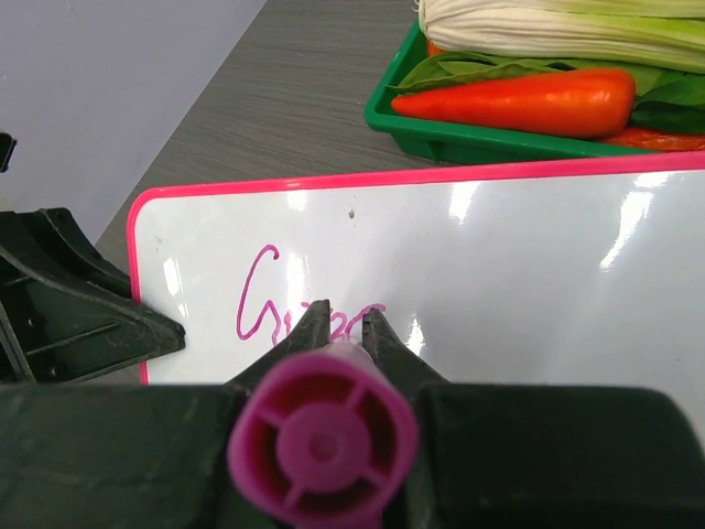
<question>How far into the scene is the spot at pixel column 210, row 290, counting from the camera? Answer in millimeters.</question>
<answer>That's 225 mm.</answer>
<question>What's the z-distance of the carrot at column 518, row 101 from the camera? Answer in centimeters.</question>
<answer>The carrot at column 518, row 101 sits about 29.1 cm away.</answer>
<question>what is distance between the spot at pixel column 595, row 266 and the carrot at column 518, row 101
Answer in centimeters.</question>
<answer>About 18.6 cm.</answer>
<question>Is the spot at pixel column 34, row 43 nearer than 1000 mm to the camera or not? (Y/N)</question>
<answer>Y</answer>
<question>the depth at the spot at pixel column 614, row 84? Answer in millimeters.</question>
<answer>Roughly 258 mm from the viewpoint.</answer>
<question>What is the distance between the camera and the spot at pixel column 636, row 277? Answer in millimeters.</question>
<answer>Depth: 139 mm.</answer>
